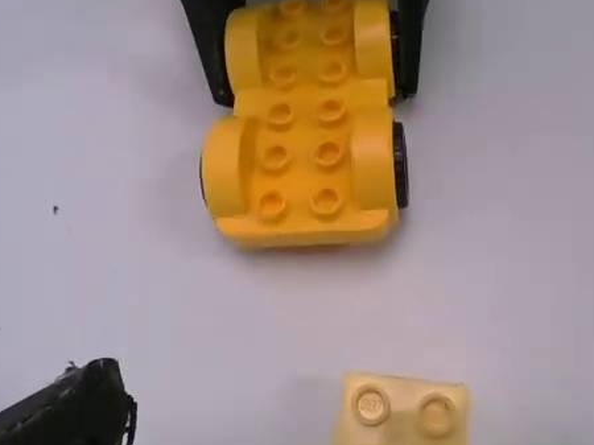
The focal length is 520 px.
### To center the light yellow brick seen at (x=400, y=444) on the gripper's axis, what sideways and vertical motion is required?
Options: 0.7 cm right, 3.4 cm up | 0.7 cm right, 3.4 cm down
0.7 cm right, 3.4 cm down

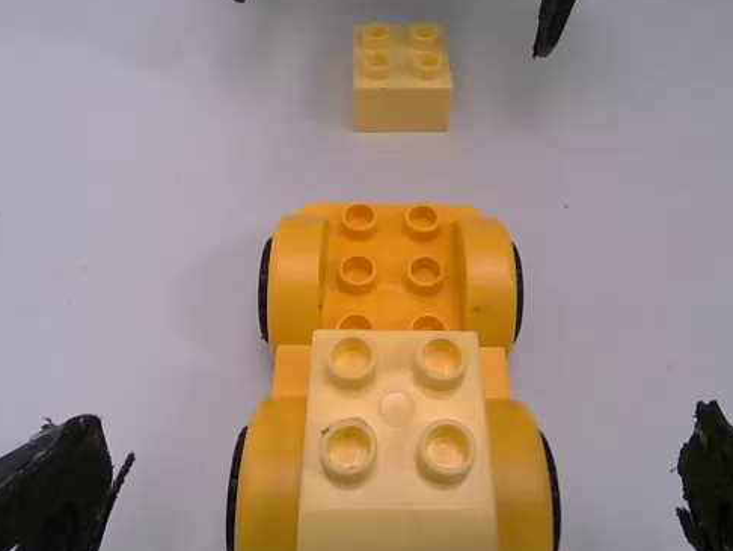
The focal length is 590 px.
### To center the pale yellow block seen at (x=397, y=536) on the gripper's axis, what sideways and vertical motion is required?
0.1 cm right, 1.2 cm down

